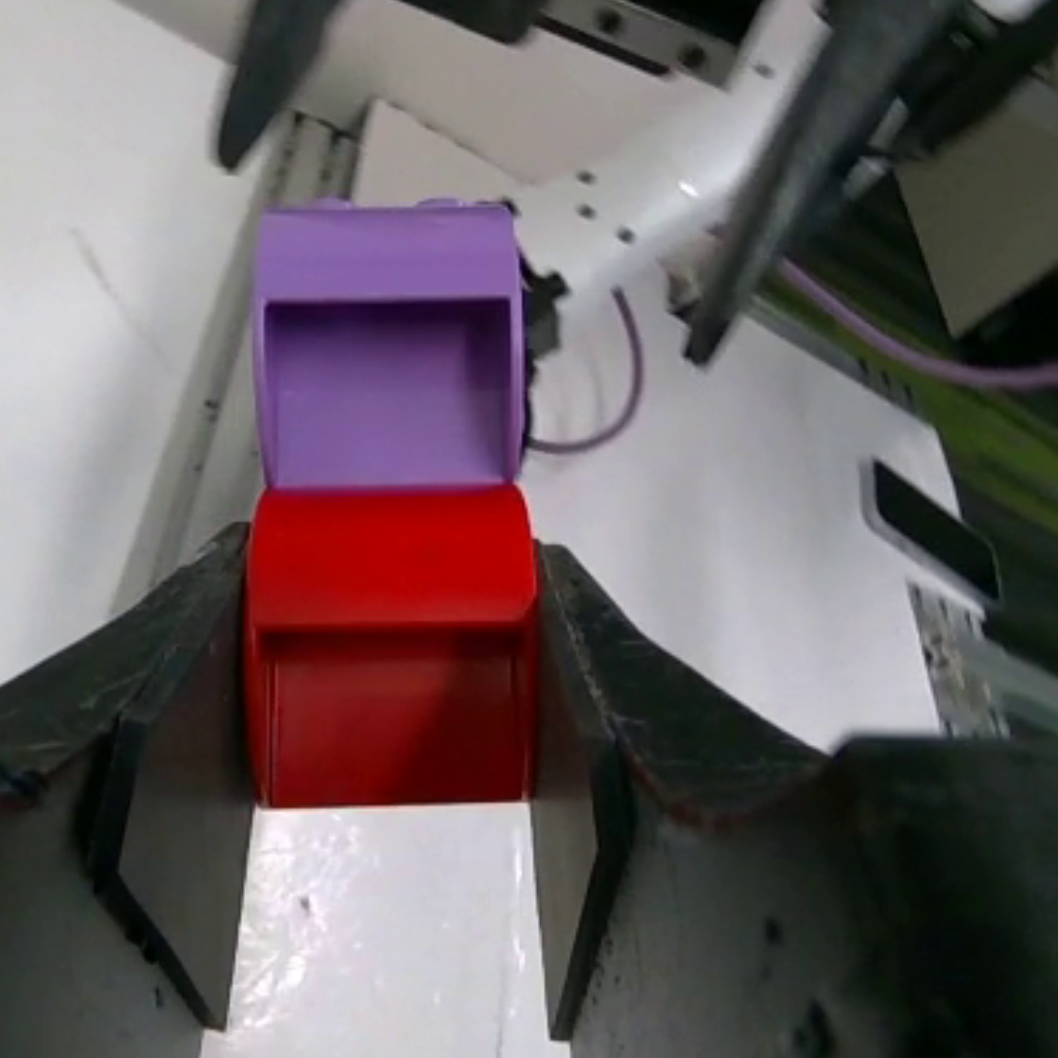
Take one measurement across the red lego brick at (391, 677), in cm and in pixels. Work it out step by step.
Actual span ~ 3.6 cm
Edge pixels: (391, 494), (391, 804)
Span in pixels = 804 - 494 = 310 px
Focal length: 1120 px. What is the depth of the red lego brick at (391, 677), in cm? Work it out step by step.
Depth = focal length * actual span / span in pixels = 1120 * 3.6 / 310 = 13.0 cm
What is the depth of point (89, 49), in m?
0.69
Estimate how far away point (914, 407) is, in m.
1.04
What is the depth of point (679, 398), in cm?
82.8
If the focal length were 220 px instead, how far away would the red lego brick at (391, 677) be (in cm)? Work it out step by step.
Depth = focal length * actual span / span in pixels = 220 * 3.6 / 310 = 2.6 cm
